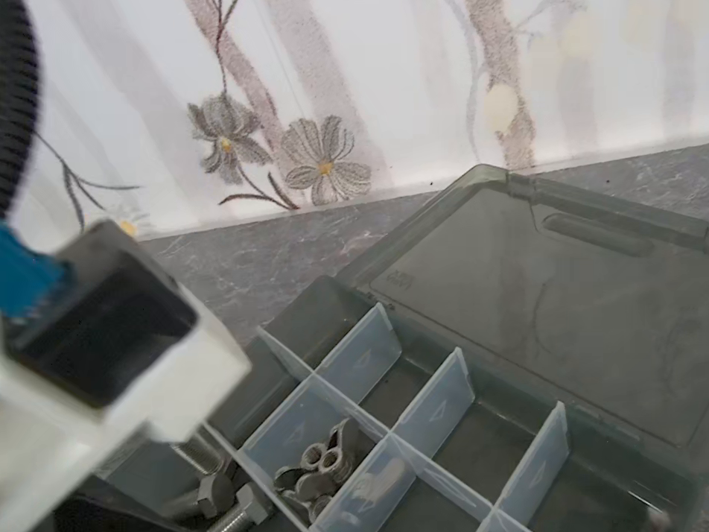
**Question:** Please identify which of the point at (497,516) and the point at (152,180) is nearest the camera. Reply in plain English.
**Answer:** Looks like the point at (497,516).

**Question:** How far into the scene is the point at (494,369), counting from the camera? A rough figure will do. Reply in plain English.
**Answer:** I'd estimate 302 mm.

**Question:** Under 800 mm from the camera, the point at (275,211)?
**Answer:** Yes.

**Question:** Which has the larger depth value, the point at (604,32) or the point at (438,141)? Reply in plain English.
**Answer:** the point at (438,141)

